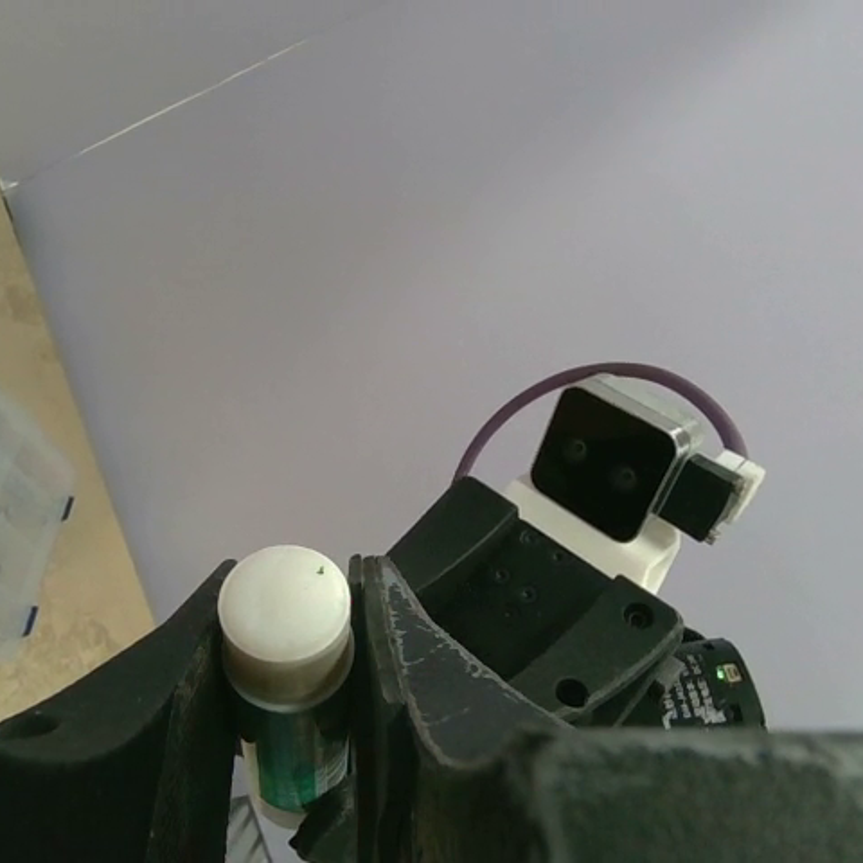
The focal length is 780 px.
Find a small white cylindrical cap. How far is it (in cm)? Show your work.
Location: (284, 597)
Edges: (284, 547), (284, 709)
Apparent size = 709 - 547 = 162 px
True size ~ 2.2 cm
Depth = focal length * true size / apparent size = 780 * 2.2 / 162 = 10.6 cm
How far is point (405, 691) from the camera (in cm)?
8.2
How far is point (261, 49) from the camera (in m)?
0.76
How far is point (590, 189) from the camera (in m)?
0.71
